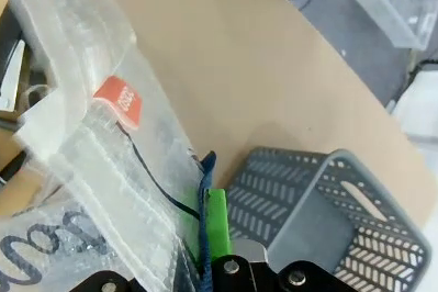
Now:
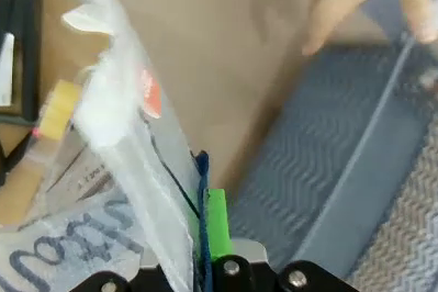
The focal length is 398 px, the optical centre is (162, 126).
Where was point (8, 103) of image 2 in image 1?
[11, 109]
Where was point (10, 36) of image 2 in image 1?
[21, 43]
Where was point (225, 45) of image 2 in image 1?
[223, 87]
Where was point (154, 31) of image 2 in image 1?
[158, 64]
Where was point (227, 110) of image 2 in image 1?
[217, 150]
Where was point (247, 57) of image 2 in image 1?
[242, 102]
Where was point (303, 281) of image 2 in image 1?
on the gripper
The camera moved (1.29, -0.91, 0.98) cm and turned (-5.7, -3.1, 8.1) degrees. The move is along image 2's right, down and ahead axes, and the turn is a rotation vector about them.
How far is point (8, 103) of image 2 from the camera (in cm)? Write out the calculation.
Match in image 1: (11, 109)
Lens distortion: too large to triangulate
Estimated depth: about 30.5 cm
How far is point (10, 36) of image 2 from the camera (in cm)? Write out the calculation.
Match in image 1: (21, 43)
Lens distortion: too large to triangulate
Estimated depth: about 29.6 cm
